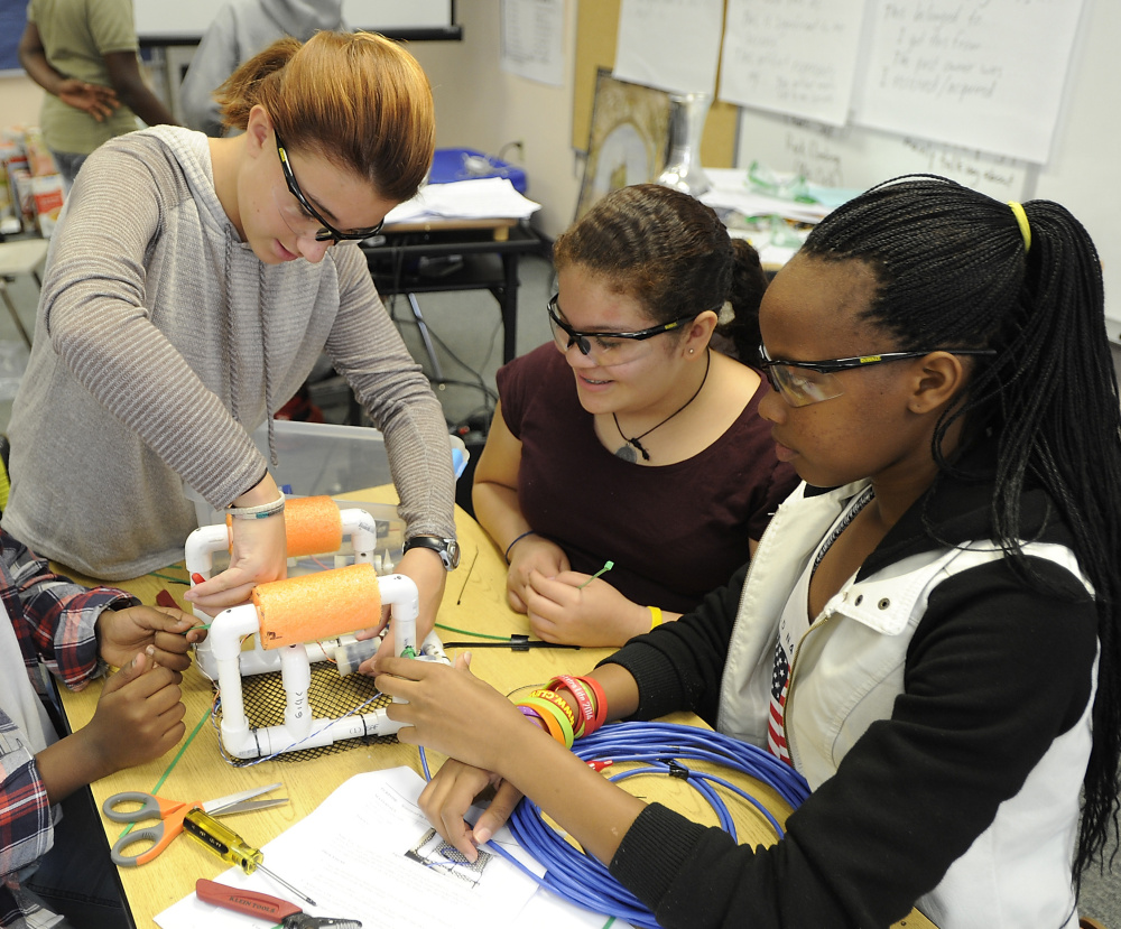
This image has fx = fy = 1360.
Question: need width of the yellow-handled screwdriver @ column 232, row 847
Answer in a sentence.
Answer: A grasp on the yellow-handled screwdriver @ column 232, row 847 requires a jaw opening of about 0.023 m.

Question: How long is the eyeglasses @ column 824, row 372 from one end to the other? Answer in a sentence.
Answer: Physically, the eyeglasses @ column 824, row 372 is about 0.176 m in length.

